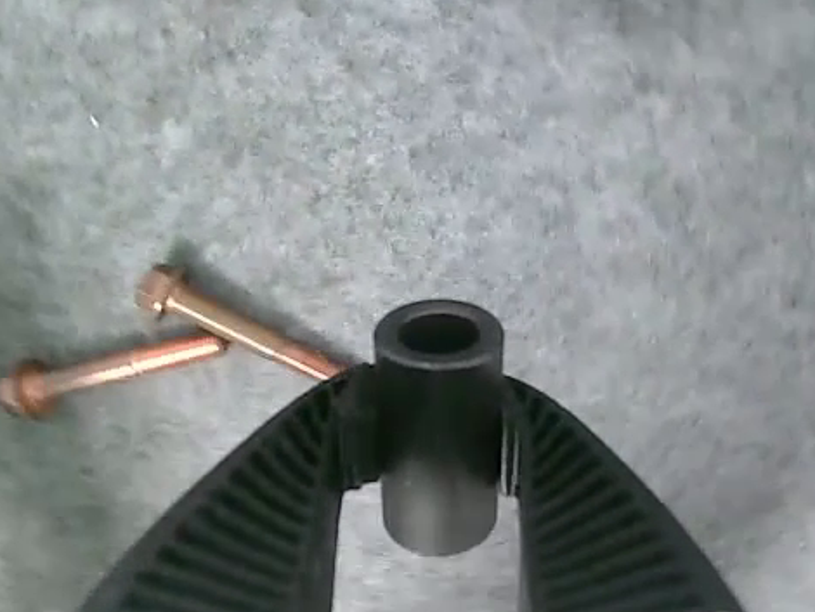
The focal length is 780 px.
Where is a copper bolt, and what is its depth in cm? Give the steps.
Position in the image: (28, 392)
Edges: (0, 400), (178, 338)
Size in pixels = √((178 − 0)² + (400 − 338)²) = 188 px
Physical size ≈ 5.9 cm
Distance = focal length × physical size / size in pixels = 780 × 5.9 / 188 = 24.5 cm
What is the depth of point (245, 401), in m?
0.265
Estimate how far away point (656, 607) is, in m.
0.082
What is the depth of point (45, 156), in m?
0.247
